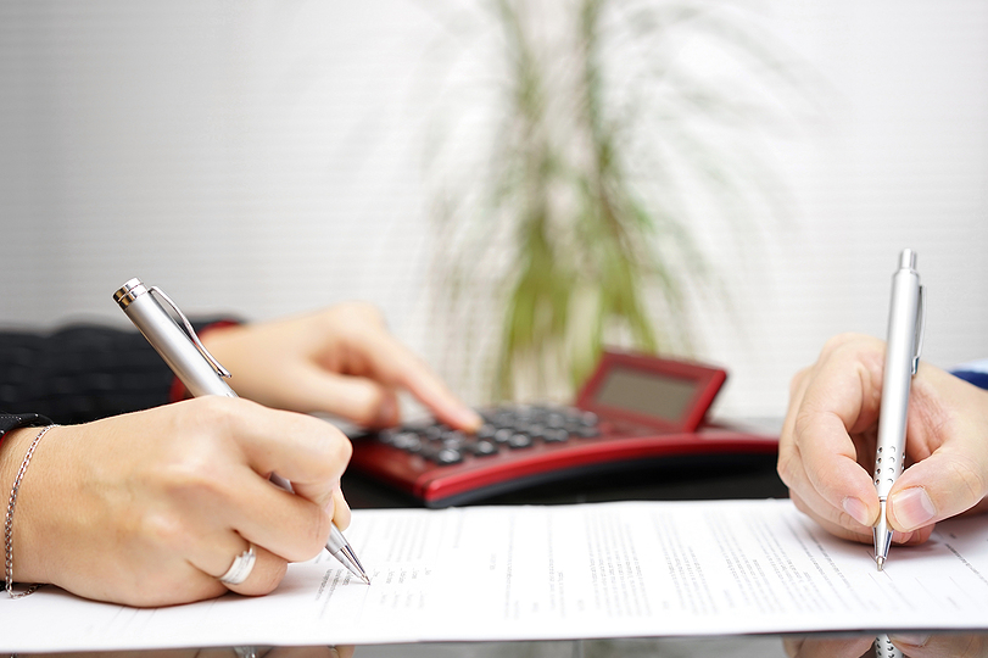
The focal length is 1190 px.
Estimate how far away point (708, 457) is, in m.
0.58
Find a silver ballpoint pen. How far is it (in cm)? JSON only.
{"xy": [897, 388], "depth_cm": 43.7}
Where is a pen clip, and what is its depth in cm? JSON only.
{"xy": [191, 333], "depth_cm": 41.9}
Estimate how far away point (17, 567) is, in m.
0.40
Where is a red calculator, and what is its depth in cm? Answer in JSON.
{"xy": [563, 435], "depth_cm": 56.6}
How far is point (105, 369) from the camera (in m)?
0.75
